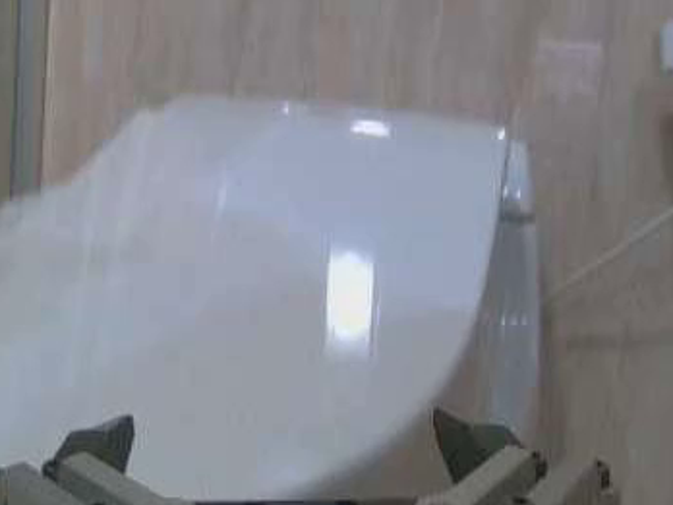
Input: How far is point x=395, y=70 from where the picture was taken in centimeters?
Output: 83.0
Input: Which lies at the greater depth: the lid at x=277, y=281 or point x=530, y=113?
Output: point x=530, y=113
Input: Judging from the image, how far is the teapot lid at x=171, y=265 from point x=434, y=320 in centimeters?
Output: Not visible.
